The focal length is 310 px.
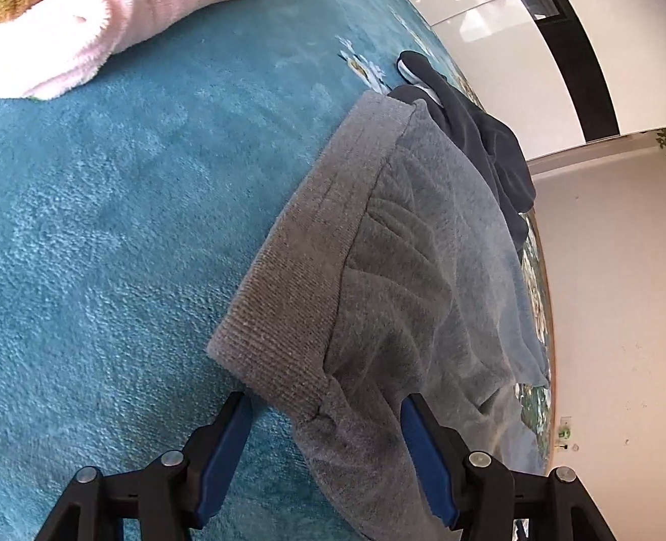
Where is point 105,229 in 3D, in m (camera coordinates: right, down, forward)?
(-0.080, -0.018, 0.088)

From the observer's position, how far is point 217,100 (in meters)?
0.144

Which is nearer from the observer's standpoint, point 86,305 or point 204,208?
point 86,305

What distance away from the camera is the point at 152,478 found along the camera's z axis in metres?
0.054

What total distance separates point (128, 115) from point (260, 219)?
83 mm

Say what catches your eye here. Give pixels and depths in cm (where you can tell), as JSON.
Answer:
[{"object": "floral bedspread", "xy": [66, 263], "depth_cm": 7.5}, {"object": "unfolded grey fleece trousers", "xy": [385, 273]}]

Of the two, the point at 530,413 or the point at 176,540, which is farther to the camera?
the point at 530,413

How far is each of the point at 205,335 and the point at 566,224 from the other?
3200 mm

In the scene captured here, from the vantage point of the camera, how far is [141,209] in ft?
0.332

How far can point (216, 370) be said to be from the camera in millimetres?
107

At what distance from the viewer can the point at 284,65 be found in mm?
199

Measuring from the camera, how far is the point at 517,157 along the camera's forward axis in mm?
439

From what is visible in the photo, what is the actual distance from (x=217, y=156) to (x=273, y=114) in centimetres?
6.0

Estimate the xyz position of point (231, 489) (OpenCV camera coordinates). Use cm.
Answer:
(-4.0, 8.4, 9.4)

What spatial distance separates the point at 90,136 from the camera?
0.289 ft

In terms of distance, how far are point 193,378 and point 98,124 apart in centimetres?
11.2

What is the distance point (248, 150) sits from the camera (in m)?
0.151

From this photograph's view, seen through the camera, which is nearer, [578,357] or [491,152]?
[491,152]
